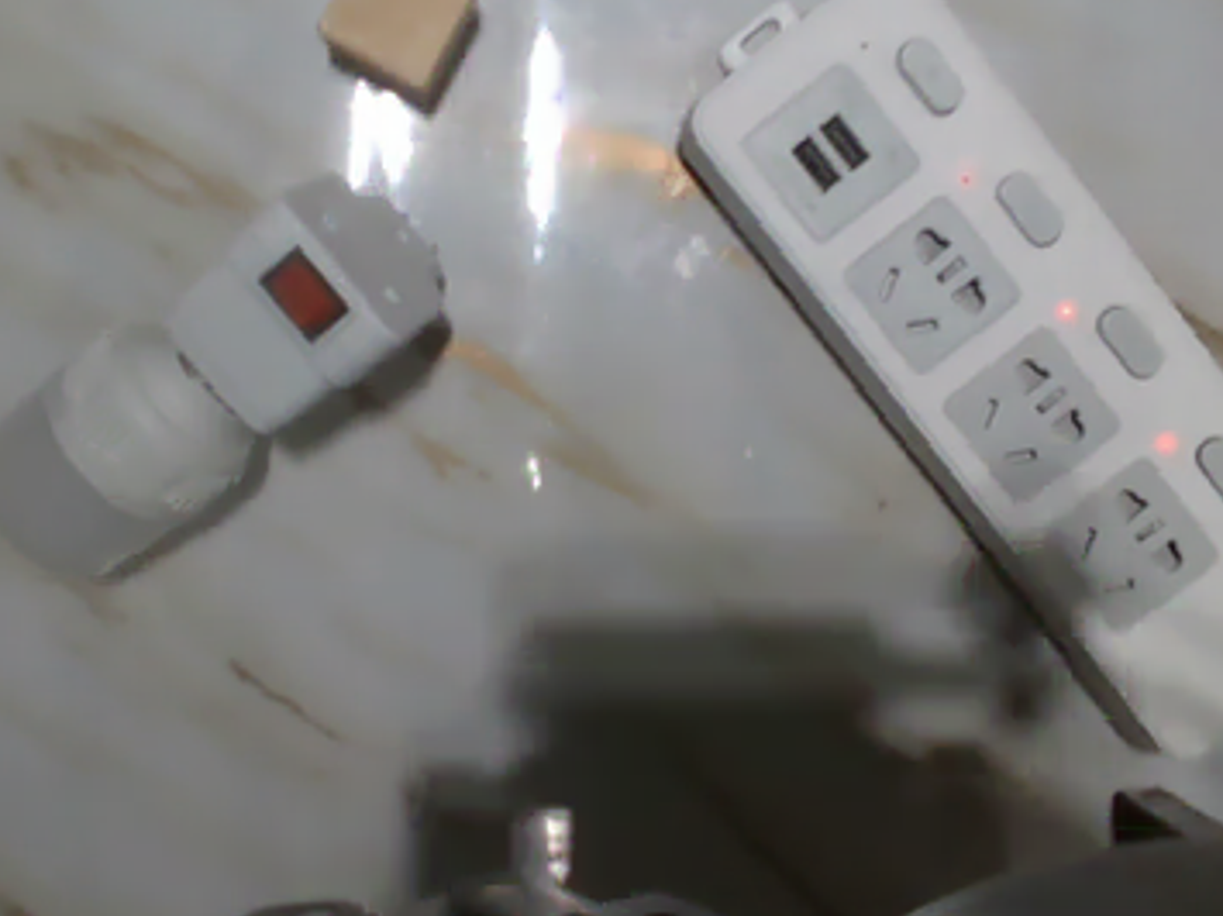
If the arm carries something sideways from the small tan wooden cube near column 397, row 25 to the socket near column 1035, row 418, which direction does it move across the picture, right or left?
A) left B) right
B
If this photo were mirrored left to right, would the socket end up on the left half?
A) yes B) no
A
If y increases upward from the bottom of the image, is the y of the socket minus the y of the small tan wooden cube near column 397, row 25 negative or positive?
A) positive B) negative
B
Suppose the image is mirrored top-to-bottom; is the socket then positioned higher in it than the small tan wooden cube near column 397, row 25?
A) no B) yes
B
